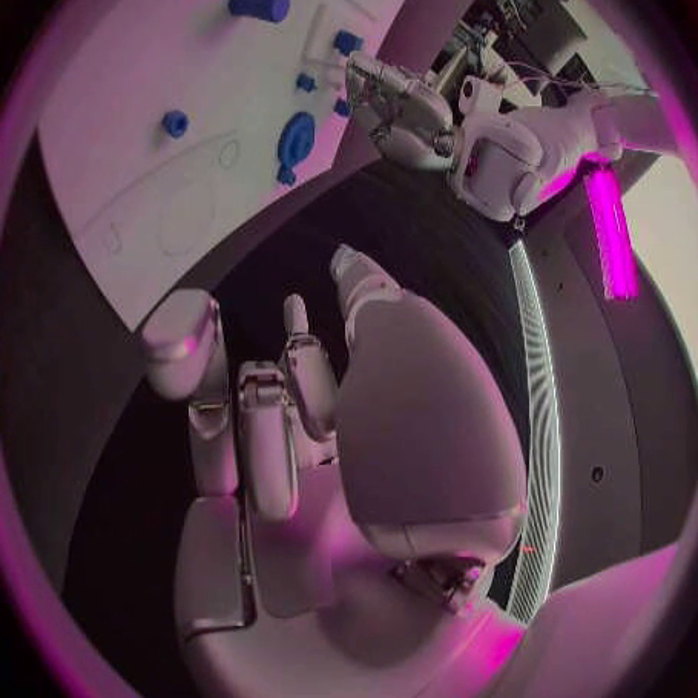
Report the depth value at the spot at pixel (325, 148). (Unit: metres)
I'd estimate 0.284 metres.

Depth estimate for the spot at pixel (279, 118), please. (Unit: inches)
I'd say 6.2 inches.

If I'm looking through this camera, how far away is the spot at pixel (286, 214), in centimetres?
That's 33.1 centimetres.

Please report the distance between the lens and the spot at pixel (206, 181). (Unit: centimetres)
That's 13.4 centimetres.

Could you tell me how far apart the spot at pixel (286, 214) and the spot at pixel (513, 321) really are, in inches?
Roughly 75.8 inches in a straight line.

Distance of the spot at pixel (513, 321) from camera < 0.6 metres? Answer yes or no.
No.

